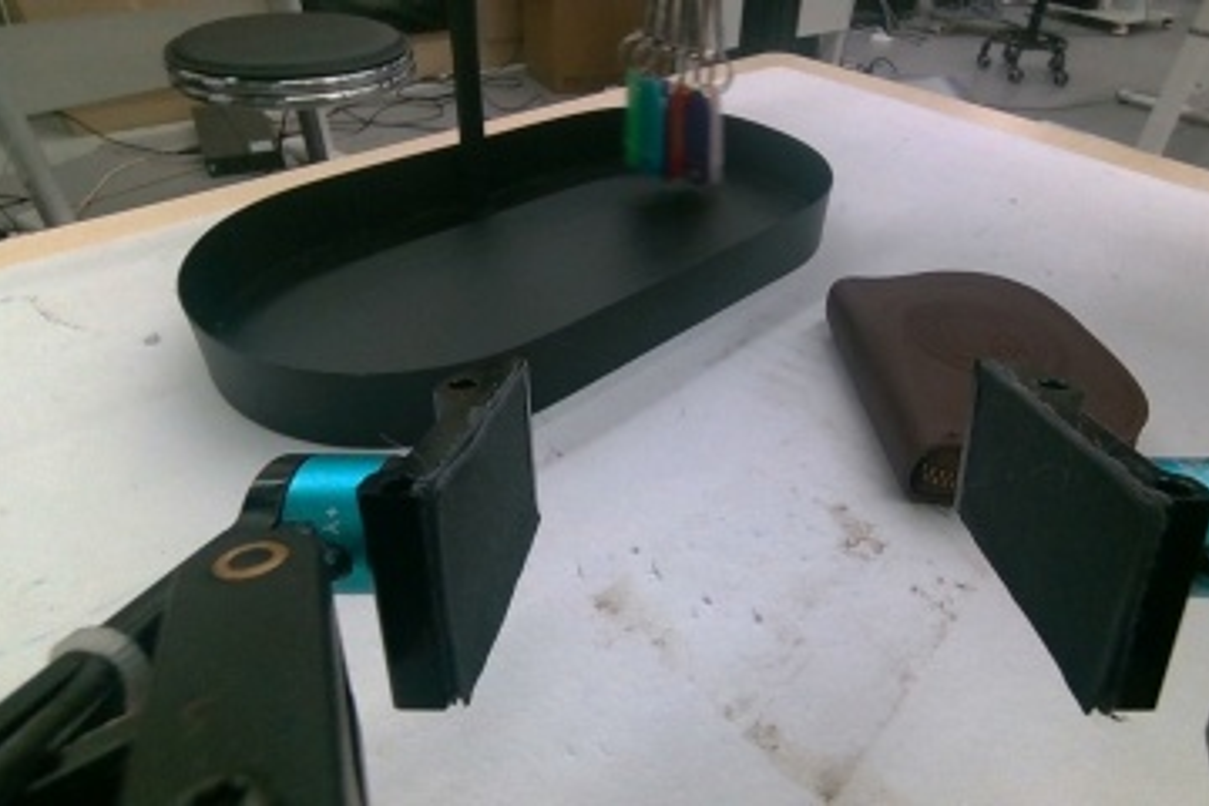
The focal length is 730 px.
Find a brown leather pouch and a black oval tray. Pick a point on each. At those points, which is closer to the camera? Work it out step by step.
Brown leather pouch: pixel (918, 324), depth ~ 25.9 cm
Black oval tray: pixel (465, 256), depth ~ 32.8 cm
Comparison: 25.9 < 32.8
Closer to the camera: brown leather pouch
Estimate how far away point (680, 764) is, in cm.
16.1
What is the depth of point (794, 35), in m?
1.35
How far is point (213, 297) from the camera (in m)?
0.27
